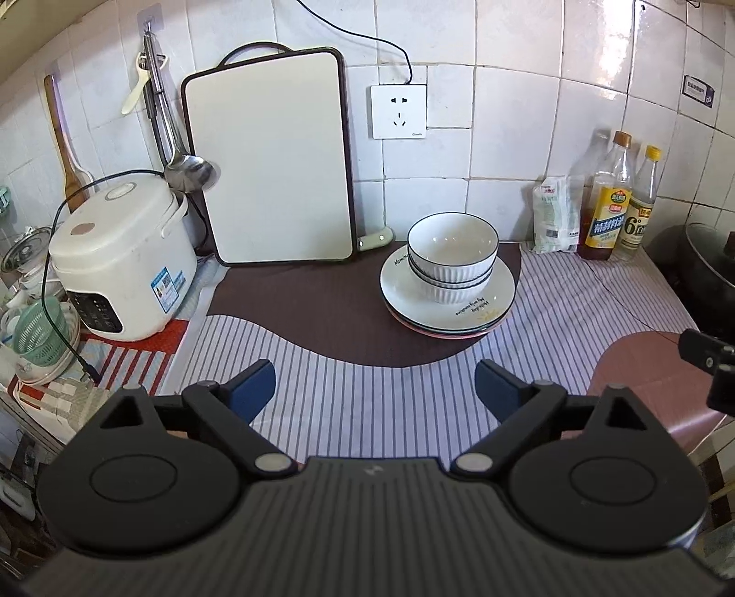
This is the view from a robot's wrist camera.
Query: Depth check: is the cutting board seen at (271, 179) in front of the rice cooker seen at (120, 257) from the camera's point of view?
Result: No.
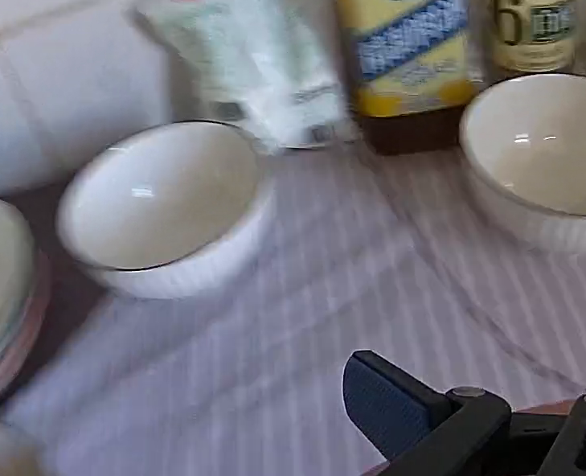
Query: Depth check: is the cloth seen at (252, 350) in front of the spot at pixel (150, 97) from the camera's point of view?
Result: Yes.
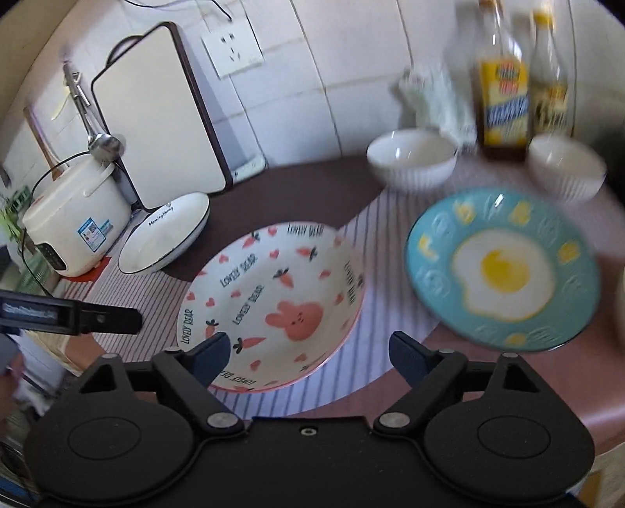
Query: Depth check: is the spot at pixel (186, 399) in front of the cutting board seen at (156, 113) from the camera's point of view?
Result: Yes.
